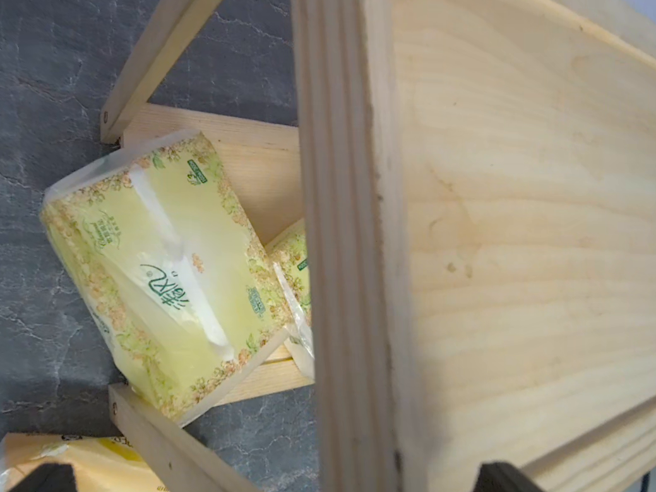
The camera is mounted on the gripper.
In the depth comparison of the point at (x=524, y=58) and the point at (x=98, y=178), the closer one is the point at (x=524, y=58).
The point at (x=436, y=481) sits 4 inches from the camera.
Seen from the camera, the point at (x=238, y=311) lies further off than the point at (x=326, y=410) by about 6 inches.
The camera sees the point at (x=177, y=45) at a depth of 6 inches.
Measured from the camera, the point at (x=113, y=115) is 9 inches away.
The Euclidean distance from the point at (x=436, y=481) to the point at (x=238, y=311) measures 6 inches.
Between the point at (x=98, y=178) and the point at (x=177, y=45), the distance is 3 inches.
